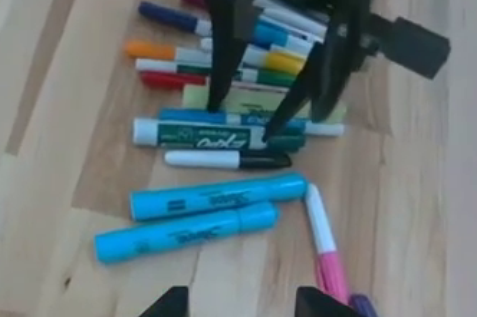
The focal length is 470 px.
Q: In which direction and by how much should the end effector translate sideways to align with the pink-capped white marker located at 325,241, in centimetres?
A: 7.4 centimetres to the right.
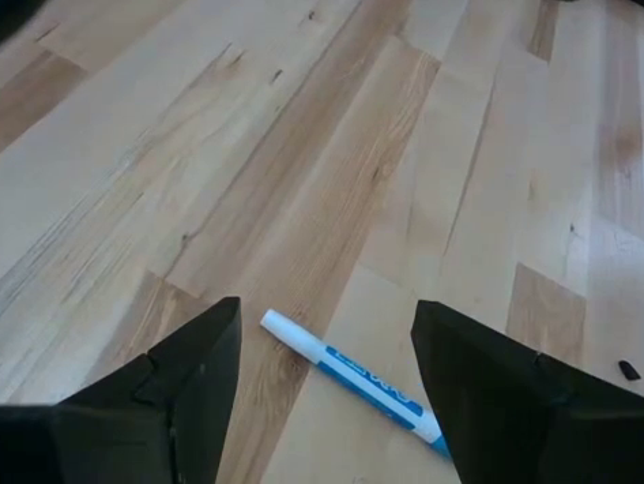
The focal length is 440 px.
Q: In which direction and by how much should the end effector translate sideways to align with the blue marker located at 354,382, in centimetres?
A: 1.7 centimetres to the right.
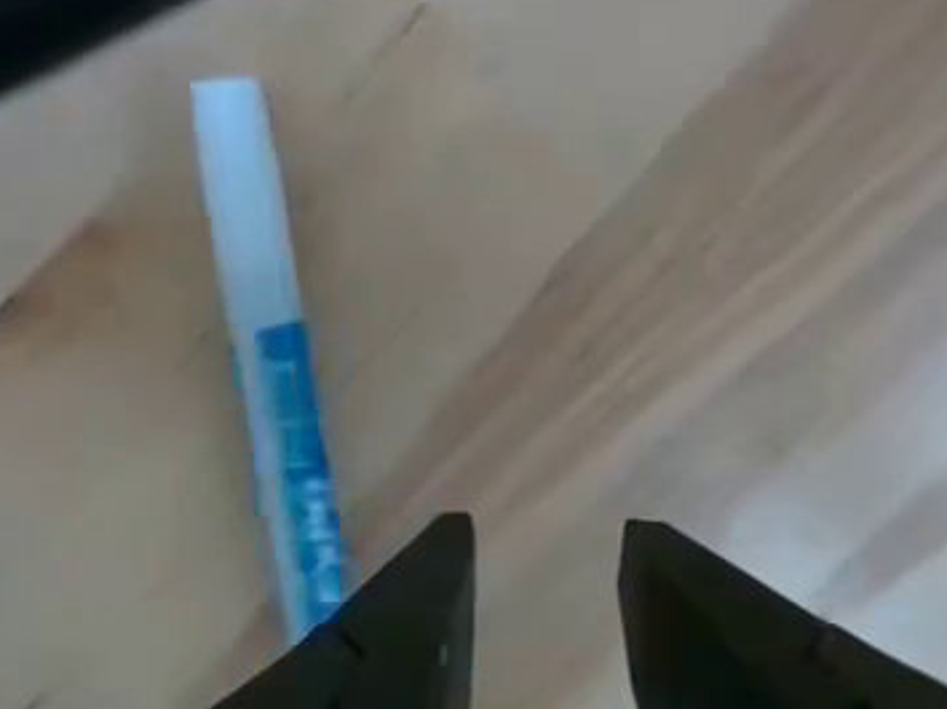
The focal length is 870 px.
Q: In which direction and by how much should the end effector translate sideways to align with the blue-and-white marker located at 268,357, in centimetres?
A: 3.9 centimetres to the left.
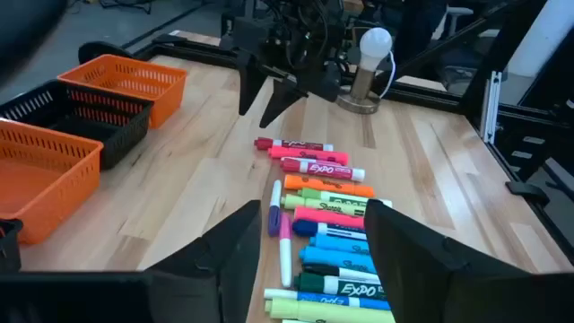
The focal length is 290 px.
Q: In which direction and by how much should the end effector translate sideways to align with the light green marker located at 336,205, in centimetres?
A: 4.7 centimetres to the right.
